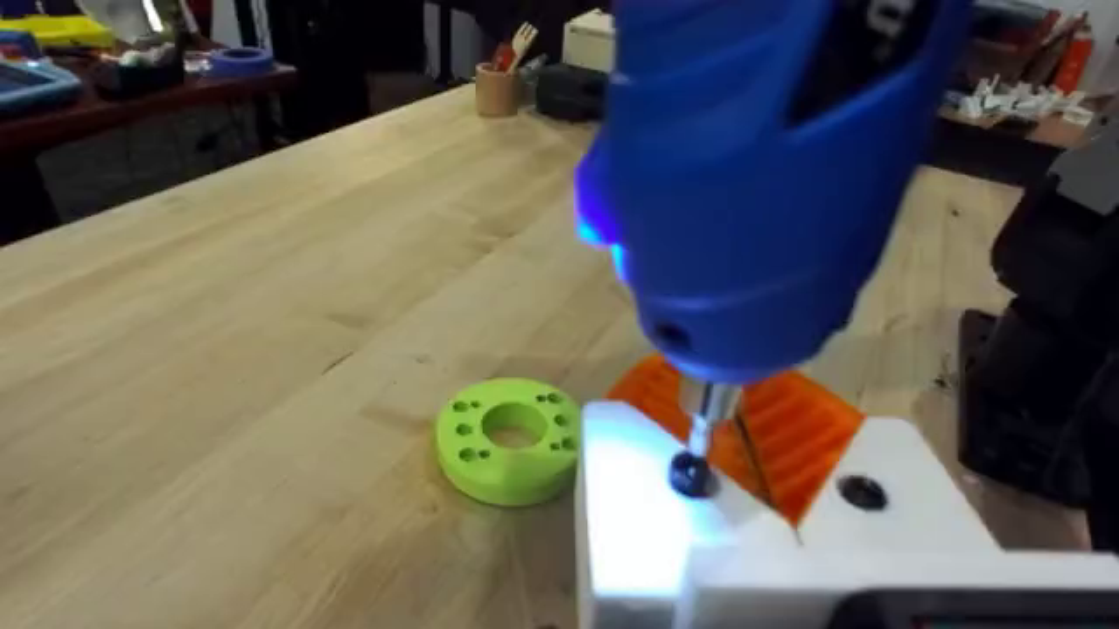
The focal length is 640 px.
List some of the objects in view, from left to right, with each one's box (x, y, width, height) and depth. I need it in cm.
blue tape roll: [206, 47, 69, 32]; 121.9 cm
lime green plastic ring: [435, 377, 144, 130]; 33.9 cm
wooden cup: [476, 63, 43, 54]; 84.5 cm
wooden fork: [505, 23, 34, 50]; 83.2 cm

